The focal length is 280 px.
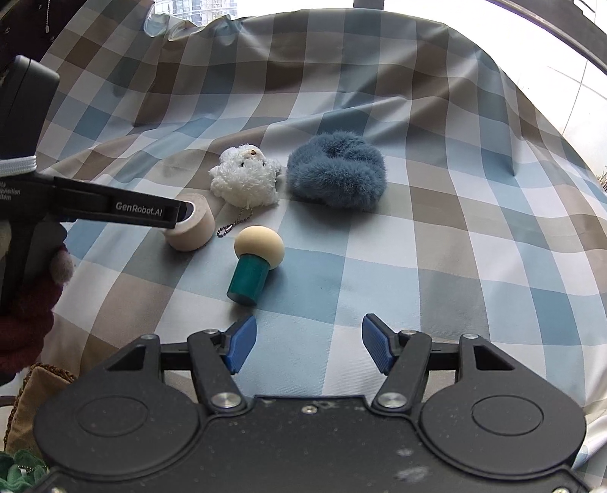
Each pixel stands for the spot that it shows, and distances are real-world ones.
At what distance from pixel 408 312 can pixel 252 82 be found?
1.425ft

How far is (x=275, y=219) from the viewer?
25.7cm

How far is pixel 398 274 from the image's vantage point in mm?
219

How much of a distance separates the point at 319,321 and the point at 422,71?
420 millimetres

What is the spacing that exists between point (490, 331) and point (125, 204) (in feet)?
0.896

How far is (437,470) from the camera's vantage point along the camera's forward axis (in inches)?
1.47

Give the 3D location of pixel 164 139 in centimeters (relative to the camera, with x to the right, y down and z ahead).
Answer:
(-21.7, -16.6, 36.0)

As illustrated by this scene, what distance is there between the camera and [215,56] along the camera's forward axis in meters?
0.409

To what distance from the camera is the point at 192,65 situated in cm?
40.9

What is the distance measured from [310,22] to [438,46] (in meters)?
0.223

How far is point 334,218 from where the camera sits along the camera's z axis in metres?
0.261

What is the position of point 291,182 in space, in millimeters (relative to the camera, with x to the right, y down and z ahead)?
(-17, -65, 265)

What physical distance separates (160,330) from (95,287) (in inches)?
3.40

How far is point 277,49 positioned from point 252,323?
0.459m

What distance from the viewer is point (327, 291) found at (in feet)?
0.679

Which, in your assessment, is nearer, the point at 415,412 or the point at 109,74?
the point at 415,412

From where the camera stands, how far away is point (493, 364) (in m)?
0.075

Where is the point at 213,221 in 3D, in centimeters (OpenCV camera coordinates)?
(-8.4, -2.6, 23.6)

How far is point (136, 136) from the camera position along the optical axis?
0.380 metres

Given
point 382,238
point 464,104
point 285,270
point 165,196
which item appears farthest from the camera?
point 464,104

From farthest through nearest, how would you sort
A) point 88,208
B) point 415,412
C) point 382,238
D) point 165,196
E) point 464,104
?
1. point 464,104
2. point 165,196
3. point 382,238
4. point 88,208
5. point 415,412

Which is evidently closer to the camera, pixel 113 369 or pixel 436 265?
pixel 113 369

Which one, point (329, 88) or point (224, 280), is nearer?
point (224, 280)
